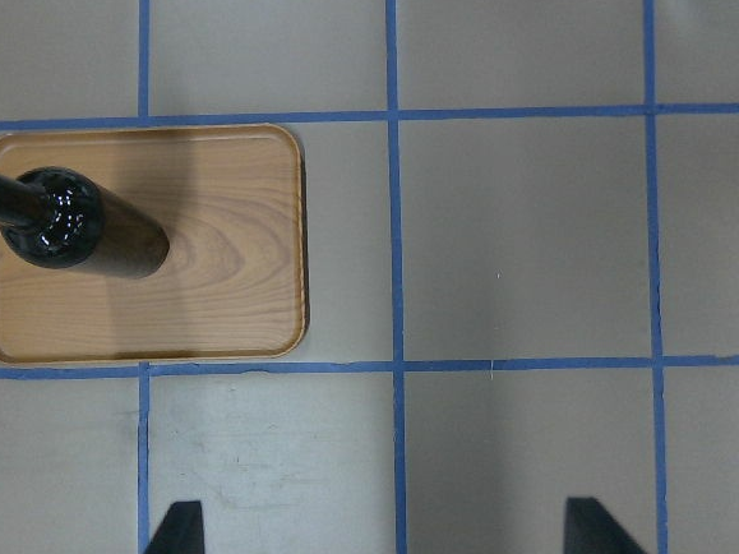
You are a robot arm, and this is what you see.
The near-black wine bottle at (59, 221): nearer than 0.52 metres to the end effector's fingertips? yes
